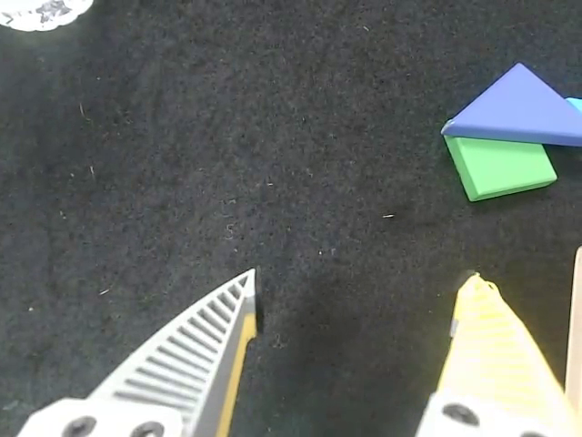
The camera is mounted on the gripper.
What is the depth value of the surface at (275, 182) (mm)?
About 172 mm
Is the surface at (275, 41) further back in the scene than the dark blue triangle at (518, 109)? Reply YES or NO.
YES
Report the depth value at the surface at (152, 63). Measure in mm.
About 187 mm
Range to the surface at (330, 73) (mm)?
About 188 mm
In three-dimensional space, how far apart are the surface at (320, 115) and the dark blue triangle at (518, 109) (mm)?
About 79 mm
